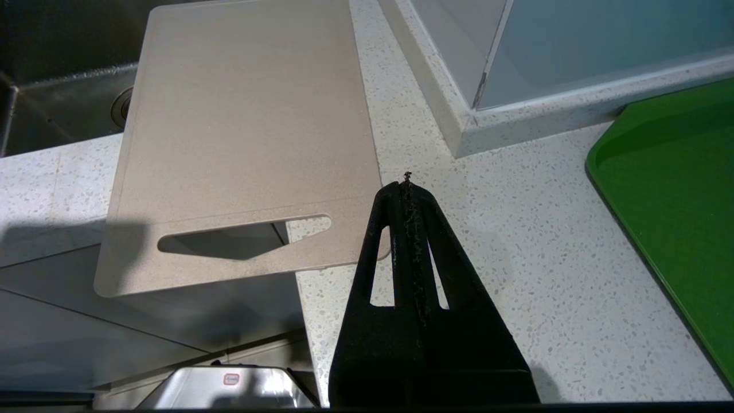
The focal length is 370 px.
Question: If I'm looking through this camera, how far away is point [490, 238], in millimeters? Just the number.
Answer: 317

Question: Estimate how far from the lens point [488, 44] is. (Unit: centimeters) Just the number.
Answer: 26.9

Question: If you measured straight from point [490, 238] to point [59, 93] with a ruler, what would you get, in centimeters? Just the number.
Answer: 82.1

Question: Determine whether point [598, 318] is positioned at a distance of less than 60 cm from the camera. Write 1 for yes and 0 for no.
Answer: 1

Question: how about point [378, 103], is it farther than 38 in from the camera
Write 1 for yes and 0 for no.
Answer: 0

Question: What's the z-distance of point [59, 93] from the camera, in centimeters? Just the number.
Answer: 69.1

